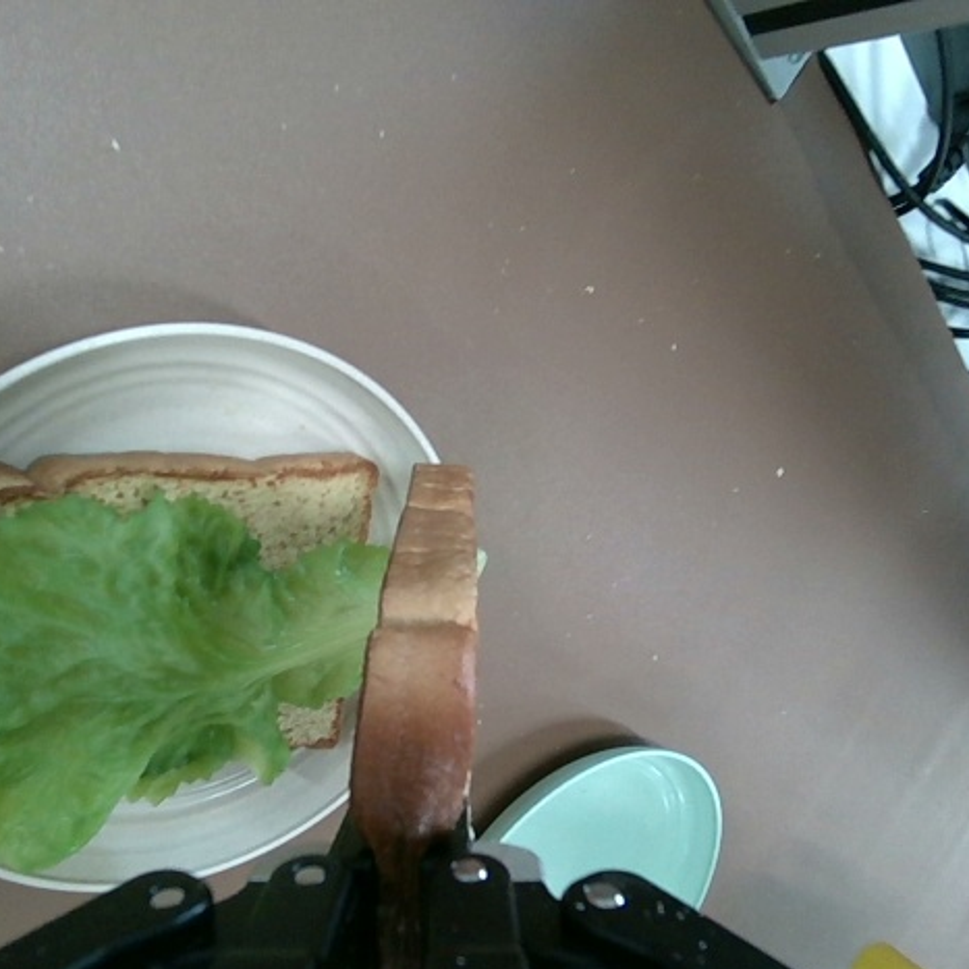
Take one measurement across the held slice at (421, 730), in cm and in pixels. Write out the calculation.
Actual size ≈ 1.9 cm
Edge pixels: (358, 723), (473, 737)
Size in pixels = sqrt((473 - 358)^2 + (737 - 723)^2) = 116 px
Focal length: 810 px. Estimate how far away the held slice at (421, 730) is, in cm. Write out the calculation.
Distance from the camera = focal length * actual size / size in pixels = 810 * 1.9 / 116 = 13.3 cm
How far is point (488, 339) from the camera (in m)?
0.32
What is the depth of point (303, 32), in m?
0.25
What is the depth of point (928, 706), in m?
0.64
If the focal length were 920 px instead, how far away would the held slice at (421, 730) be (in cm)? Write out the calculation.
Distance from the camera = focal length * actual size / size in pixels = 920 * 1.9 / 116 = 15.1 cm
